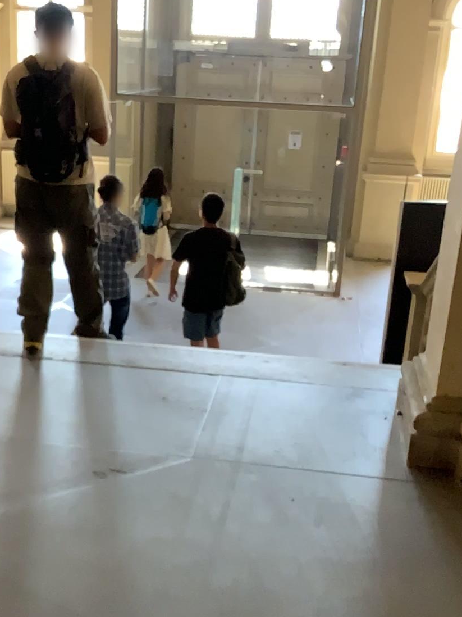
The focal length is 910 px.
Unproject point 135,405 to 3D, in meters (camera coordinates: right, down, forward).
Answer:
(-0.42, 0.43, 4.01)

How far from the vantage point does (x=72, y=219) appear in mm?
4726

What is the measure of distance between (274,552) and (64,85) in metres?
2.67

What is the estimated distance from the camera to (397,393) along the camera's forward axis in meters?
4.24

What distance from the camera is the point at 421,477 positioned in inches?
136

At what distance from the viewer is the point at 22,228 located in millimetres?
4737

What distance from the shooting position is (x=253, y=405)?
4097mm

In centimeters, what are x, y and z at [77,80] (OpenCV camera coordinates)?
(-76, -112, 453)

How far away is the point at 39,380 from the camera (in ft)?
13.9

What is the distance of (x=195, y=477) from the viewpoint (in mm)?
3355

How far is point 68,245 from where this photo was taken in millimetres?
4766

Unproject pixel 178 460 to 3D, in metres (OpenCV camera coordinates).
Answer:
(-0.21, 0.59, 3.49)

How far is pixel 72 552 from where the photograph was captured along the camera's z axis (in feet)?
9.12
